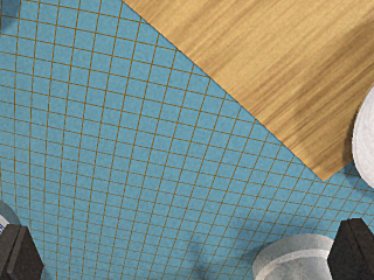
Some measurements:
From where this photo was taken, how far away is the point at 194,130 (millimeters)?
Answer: 291 mm
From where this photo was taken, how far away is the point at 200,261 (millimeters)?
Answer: 376 mm
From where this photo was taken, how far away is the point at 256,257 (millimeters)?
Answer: 372 mm
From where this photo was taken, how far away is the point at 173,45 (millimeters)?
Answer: 255 mm
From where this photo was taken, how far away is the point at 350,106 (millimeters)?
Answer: 276 mm
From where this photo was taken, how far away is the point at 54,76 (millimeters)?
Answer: 266 mm
